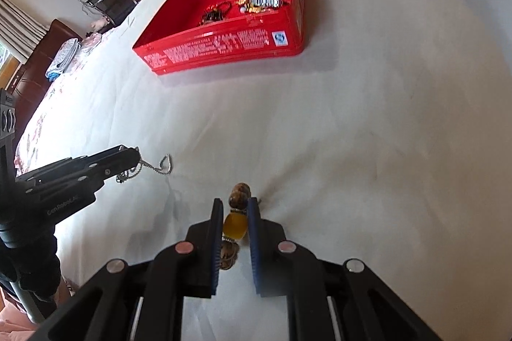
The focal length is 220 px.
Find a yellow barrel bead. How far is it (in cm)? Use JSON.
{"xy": [235, 225], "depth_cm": 11.5}
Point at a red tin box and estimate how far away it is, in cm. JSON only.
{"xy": [172, 43], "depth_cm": 26.8}
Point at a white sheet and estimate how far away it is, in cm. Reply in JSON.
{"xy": [380, 143], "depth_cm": 17.2}
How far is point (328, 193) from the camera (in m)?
0.175
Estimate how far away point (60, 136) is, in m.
0.449
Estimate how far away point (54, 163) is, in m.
0.173
